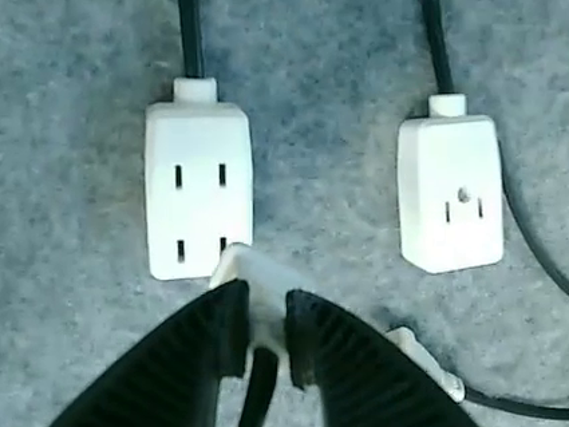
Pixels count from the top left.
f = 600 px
Q1. Give me the depth of the white plug @ <252, 272>. A rough figure will do.
A1. 14 centimetres

Q2. How far does the white two-socket block @ <198, 198> lie from the point of view of this shot? A rough figure will do.
A2. 17 centimetres

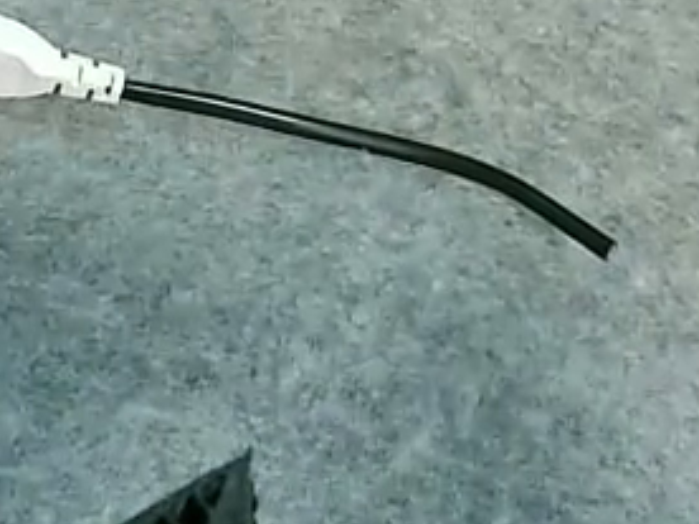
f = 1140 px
Q3. Give me the depth of pixel <343, 21>. A rough figure will do.
A3. 35 centimetres

Q4. How far does pixel <322, 229> lie from the point of view of this shot? A rough figure will do.
A4. 32 centimetres

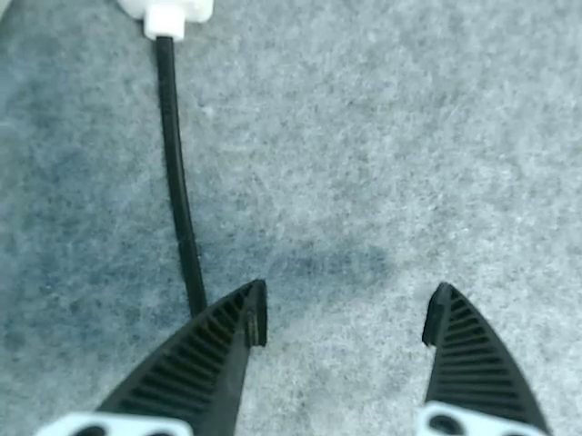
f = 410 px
Q5. Give me the depth of pixel <324, 381>. A rough figure will do.
A5. 14 centimetres

Q6. How far does pixel <68, 84> lie from the point of view of this shot? A rough figure will do.
A6. 13 centimetres

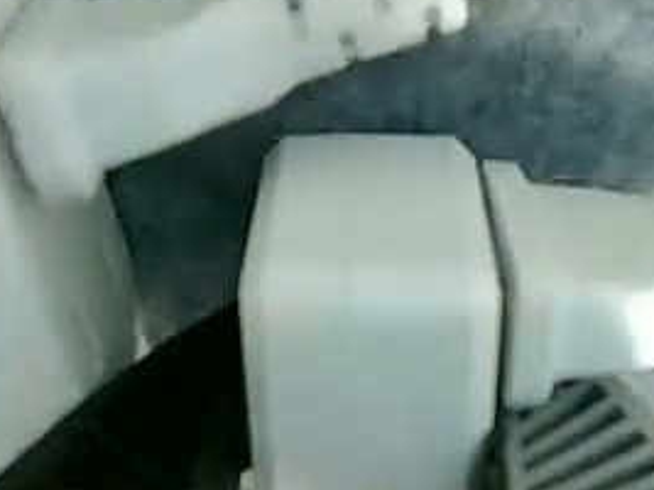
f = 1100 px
Q7. Give me the depth of pixel <447, 77>. A rough figure will do.
A7. 12 centimetres

Q8. How far does pixel <297, 23> lie from the point of view of this shot? A rough figure will do.
A8. 10 centimetres

